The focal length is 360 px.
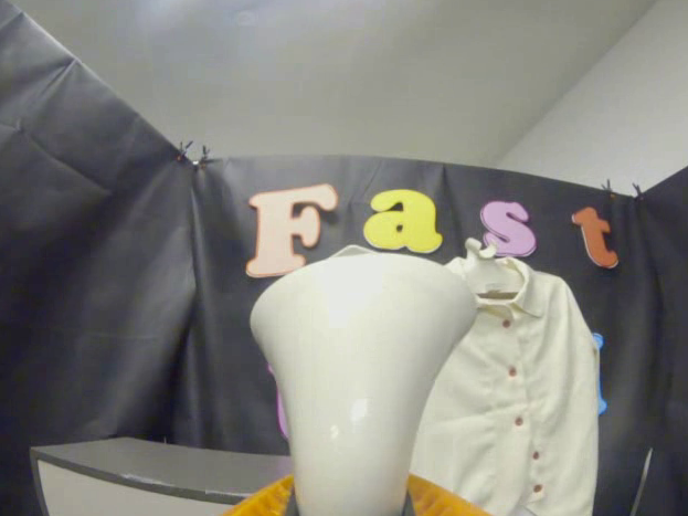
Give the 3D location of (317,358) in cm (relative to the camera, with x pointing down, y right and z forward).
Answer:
(3.7, -0.9, 11.1)

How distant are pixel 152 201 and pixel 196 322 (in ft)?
1.427

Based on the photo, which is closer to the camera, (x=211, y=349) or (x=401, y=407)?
(x=401, y=407)

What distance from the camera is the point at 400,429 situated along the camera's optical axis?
0.328 feet

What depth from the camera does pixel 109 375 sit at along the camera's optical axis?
63.8 cm

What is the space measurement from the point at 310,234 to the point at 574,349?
808 mm

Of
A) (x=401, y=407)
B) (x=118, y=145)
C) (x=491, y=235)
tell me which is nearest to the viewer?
(x=401, y=407)

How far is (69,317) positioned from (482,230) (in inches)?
47.37

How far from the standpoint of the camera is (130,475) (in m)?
0.315

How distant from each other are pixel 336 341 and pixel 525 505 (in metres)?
0.635

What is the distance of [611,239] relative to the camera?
1164 mm

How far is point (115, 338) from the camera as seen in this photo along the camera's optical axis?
0.695 meters

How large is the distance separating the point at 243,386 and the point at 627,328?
127.7 centimetres

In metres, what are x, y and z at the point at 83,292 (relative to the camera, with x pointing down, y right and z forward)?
(0.059, -0.592, 0.666)

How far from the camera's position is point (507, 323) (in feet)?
2.092

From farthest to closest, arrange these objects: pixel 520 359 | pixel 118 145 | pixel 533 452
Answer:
1. pixel 118 145
2. pixel 520 359
3. pixel 533 452

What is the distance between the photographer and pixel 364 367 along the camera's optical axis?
0.107 m

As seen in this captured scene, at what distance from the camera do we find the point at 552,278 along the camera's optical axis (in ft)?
2.371

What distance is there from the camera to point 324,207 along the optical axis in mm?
1161

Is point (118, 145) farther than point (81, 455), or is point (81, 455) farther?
point (118, 145)

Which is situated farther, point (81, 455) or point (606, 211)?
point (606, 211)

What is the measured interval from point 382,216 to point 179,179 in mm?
681

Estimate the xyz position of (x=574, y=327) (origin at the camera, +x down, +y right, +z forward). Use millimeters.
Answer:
(148, 487, 639)
